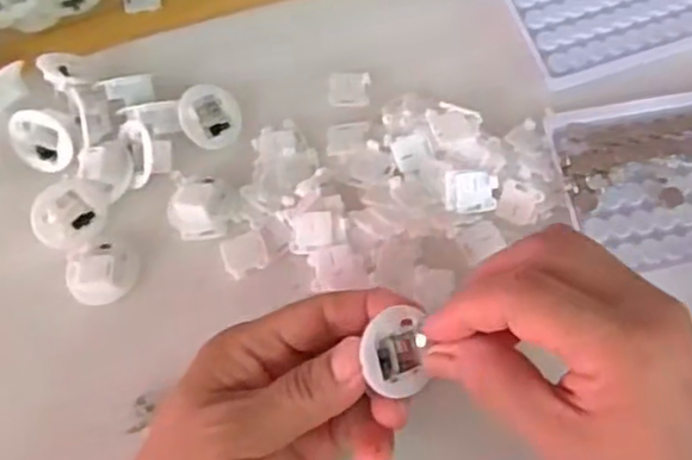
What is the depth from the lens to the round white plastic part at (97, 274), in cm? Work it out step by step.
Edges: (64, 273), (138, 273)
Actual size across the view ≈ 3.4 cm
Apparent size = 138 - 64 = 74 px
Focal length ≈ 750 px
Distance = focal length · actual size / apparent size = 750 · 3.4 / 74 = 34.5 cm
